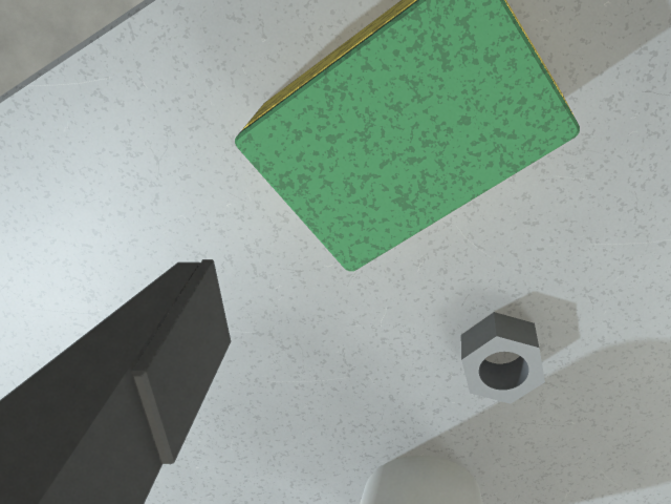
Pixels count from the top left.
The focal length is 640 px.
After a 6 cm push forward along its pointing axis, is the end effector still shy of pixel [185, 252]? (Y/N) Y
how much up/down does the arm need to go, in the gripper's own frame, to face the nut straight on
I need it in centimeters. down: 13.1
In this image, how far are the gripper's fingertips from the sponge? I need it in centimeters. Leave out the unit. 10.6
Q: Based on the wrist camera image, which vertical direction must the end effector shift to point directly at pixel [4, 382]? down
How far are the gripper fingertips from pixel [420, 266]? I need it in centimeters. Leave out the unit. 16.2
